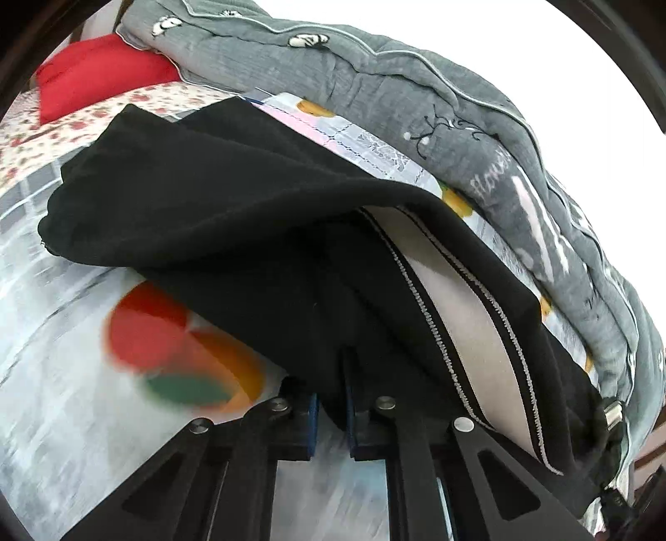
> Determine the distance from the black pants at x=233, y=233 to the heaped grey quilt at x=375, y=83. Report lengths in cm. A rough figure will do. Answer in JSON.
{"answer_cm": 38}
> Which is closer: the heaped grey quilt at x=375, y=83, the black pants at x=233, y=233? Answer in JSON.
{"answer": "black pants"}
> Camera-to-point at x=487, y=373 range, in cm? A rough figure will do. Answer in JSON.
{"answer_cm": 10}
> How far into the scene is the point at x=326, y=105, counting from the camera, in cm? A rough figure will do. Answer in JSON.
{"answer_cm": 33}
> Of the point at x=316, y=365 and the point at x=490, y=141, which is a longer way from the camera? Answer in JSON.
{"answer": "point at x=490, y=141"}
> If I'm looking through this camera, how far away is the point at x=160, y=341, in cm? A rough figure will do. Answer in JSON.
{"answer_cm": 10}
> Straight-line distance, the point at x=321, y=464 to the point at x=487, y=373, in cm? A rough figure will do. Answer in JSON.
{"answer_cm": 9}
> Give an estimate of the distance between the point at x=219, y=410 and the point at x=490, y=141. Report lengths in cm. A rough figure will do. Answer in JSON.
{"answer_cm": 44}
